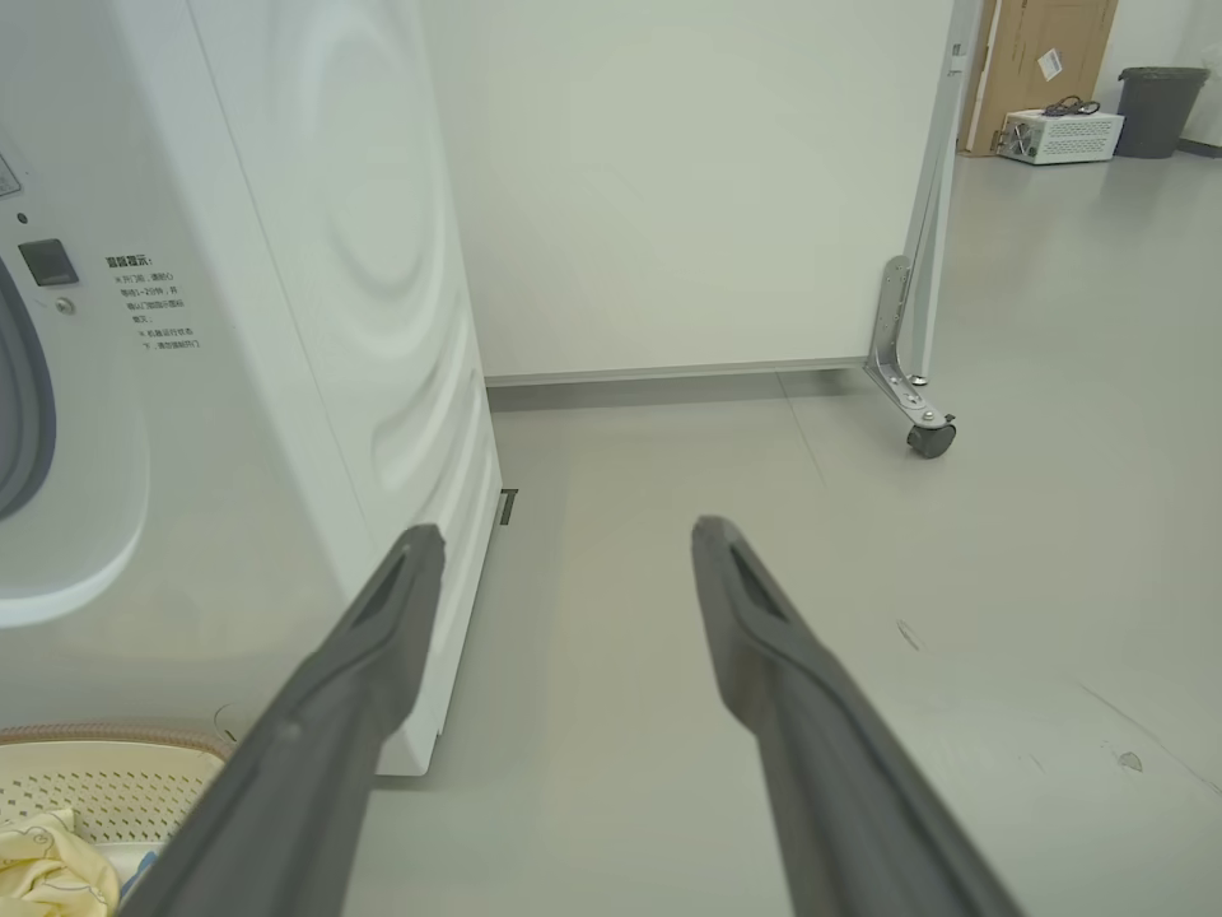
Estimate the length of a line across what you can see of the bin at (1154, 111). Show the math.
Physical size ≈ 25.5 cm
Opposite edges: (1117, 109), (1189, 114)
Size in pixels = √((1189 − 1117)² + (114 − 109)²) = 72 px
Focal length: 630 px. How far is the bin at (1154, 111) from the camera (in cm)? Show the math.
Distance from the camera = focal length × physical size / size in pixels = 630 × 25.5 / 72 = 223.1 cm
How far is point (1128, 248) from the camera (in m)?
1.494
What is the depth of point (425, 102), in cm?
56.9
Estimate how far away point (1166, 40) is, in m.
2.419
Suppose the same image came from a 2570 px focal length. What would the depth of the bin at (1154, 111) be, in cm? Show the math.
Distance from the camera = focal length × physical size / size in pixels = 2570 × 25.5 / 72 = 910.2 cm
